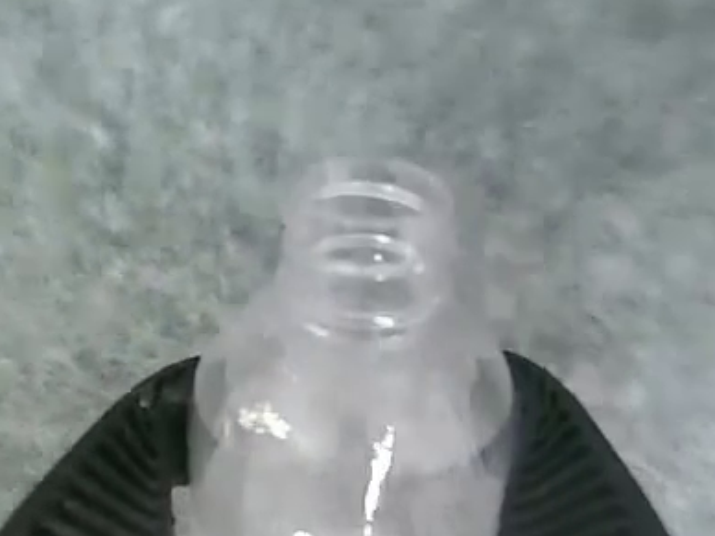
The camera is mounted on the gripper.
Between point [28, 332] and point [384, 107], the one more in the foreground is point [384, 107].
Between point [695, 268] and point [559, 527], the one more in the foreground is point [559, 527].
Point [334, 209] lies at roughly 0.13 metres from the camera.
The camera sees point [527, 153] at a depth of 0.14 metres.
